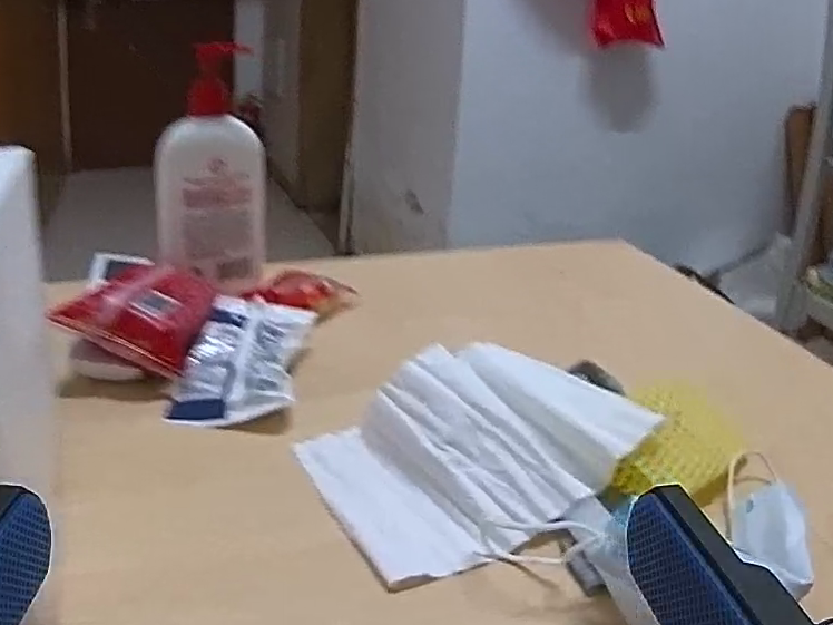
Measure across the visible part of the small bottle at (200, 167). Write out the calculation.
Real size ≈ 8.3 cm
Edges: (155, 170), (265, 165)
Apparent size = √((265 − 155)² + (170 − 165)²) = 110 px
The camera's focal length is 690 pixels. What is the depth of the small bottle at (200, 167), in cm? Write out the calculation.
Depth = focal length × real size / apparent size = 690 × 8.3 / 110 = 52.1 cm
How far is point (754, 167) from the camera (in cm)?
206.3
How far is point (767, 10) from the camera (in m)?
1.84
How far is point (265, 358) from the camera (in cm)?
42.1
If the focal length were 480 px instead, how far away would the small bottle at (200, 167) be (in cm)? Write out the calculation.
Depth = focal length × real size / apparent size = 480 × 8.3 / 110 = 36.2 cm
